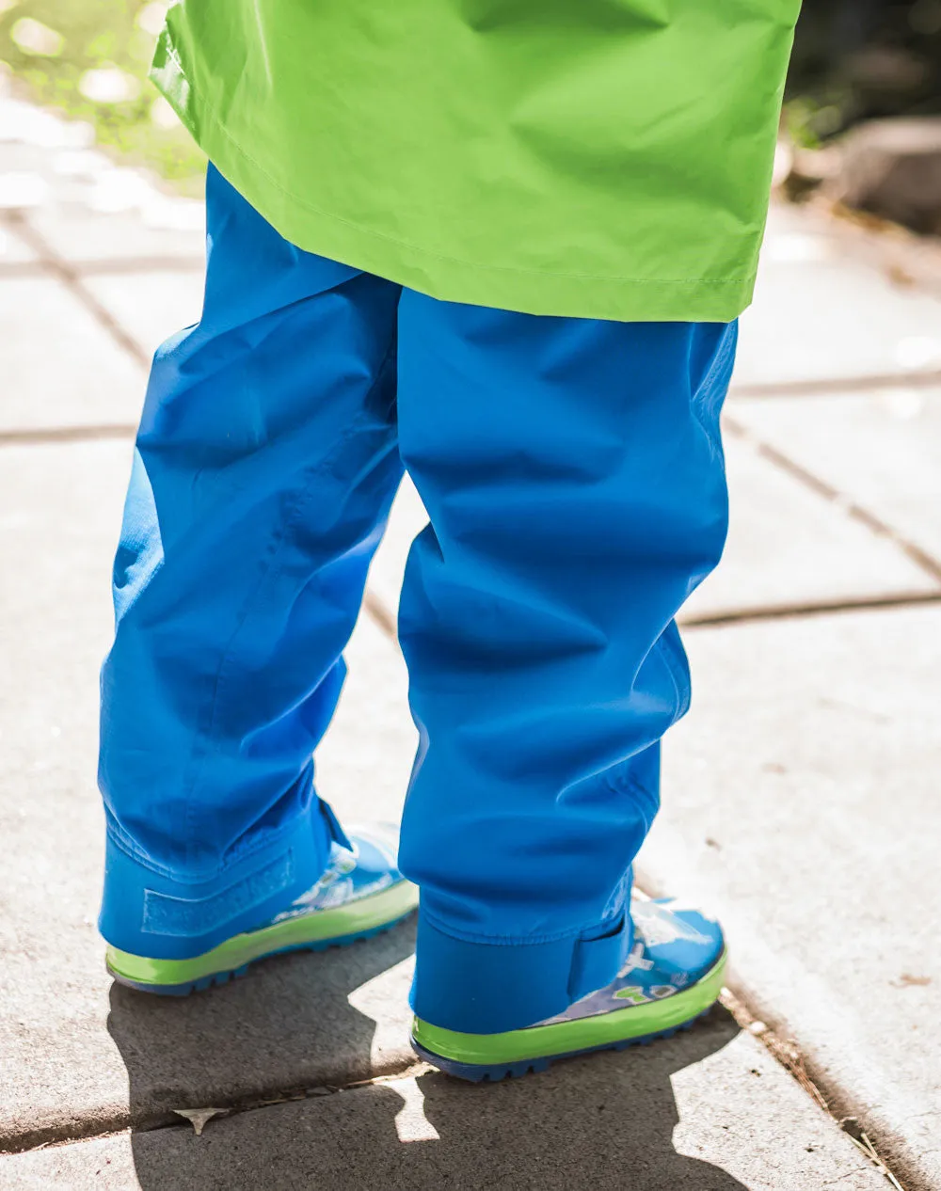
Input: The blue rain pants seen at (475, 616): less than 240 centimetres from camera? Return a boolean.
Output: true
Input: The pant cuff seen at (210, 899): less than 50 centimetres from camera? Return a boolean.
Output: false
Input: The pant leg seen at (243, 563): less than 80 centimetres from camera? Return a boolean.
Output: false
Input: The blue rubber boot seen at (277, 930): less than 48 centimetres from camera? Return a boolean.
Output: false
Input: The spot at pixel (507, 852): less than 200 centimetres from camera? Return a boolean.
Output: true
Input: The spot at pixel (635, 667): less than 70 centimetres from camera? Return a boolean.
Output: false
